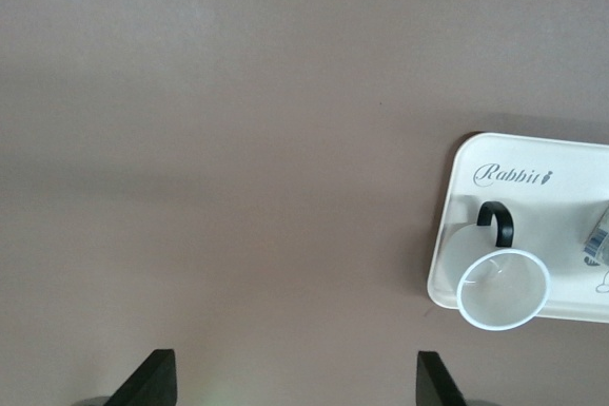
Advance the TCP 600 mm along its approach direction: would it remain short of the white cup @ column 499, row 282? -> Nope.
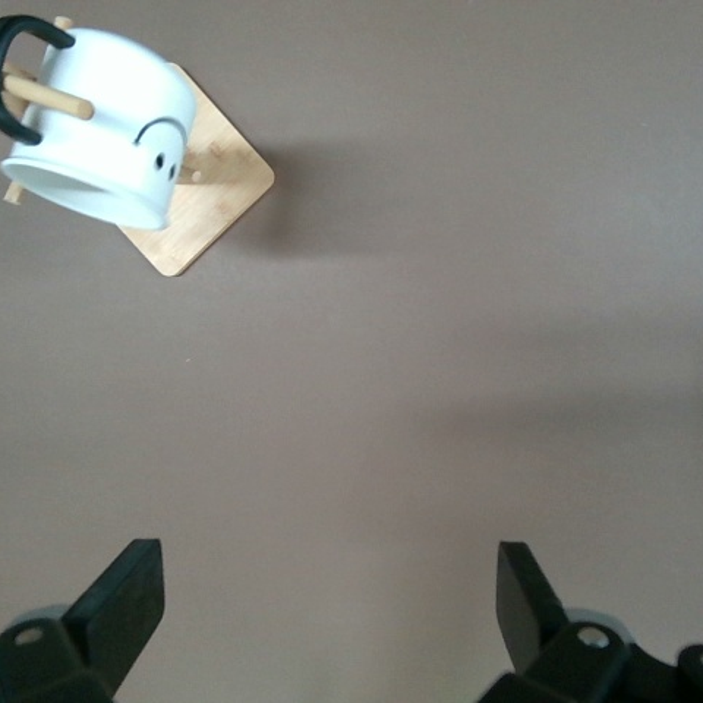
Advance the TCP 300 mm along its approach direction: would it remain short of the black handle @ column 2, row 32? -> Nope.
